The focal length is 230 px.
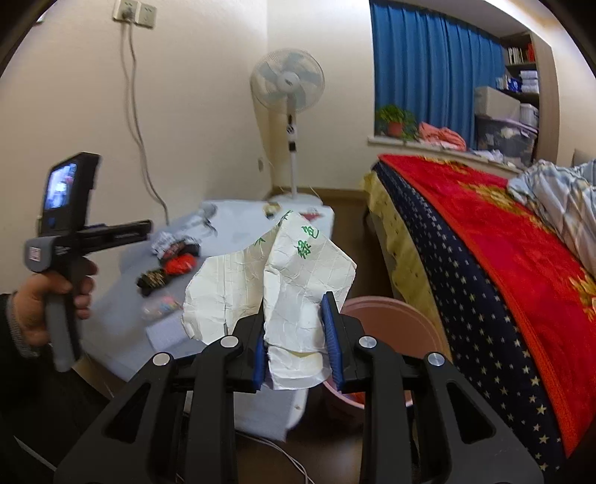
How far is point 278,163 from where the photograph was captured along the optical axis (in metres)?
1.70

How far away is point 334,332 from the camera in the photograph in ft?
0.28

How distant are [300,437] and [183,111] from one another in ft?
3.31

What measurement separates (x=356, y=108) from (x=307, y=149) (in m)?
0.49

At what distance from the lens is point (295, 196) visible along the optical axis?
160.6cm

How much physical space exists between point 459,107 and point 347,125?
1.48 meters

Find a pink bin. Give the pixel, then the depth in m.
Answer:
[387,317], 0.452 m

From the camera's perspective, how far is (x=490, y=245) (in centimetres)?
31.2

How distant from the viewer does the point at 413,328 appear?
1.351 feet

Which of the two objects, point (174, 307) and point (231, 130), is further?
point (231, 130)

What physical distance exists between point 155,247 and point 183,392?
583mm

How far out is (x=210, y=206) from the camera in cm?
78.5

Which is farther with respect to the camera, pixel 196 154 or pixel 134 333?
pixel 196 154

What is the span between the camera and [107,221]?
386mm

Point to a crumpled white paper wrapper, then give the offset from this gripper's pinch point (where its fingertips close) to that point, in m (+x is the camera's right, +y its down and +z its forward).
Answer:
(298, 276), offset (-0.001, -0.020, -0.013)

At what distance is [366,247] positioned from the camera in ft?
3.94

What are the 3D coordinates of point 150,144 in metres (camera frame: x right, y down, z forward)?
(-0.406, -0.275, 0.490)

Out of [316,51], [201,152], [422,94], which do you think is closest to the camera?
[201,152]

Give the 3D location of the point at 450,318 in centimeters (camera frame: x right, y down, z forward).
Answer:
(26.4, 12.8, 31.8)
